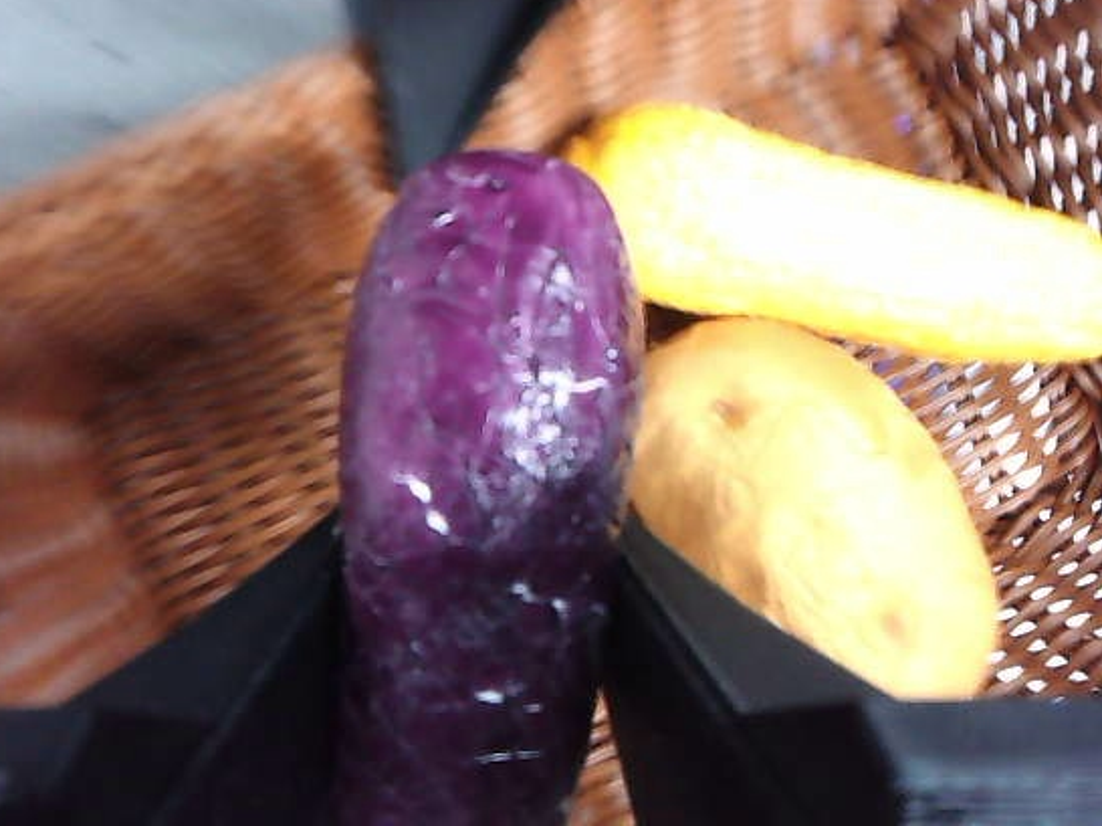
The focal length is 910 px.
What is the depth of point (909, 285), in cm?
21.4
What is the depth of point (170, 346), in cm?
22.9
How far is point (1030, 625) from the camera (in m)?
0.239
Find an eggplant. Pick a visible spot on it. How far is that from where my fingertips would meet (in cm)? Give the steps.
Where the fingertips would meet: pixel (473, 528), depth ~ 13.3 cm
Eggplant: pixel (487, 465), depth ~ 9.1 cm
Ahead = object depth - fingertip depth = 9.1 - 13.3 = -4.2 cm
Right of the fingertips ~ 0.1 cm
Down from the fingertips ~ -1.5 cm
Total distance = sqrt(ahead**2 + right**2 + down**2) = sqrt((-4.2)**2 + 0.1**2 + (-1.5)**2) = 4.5 cm
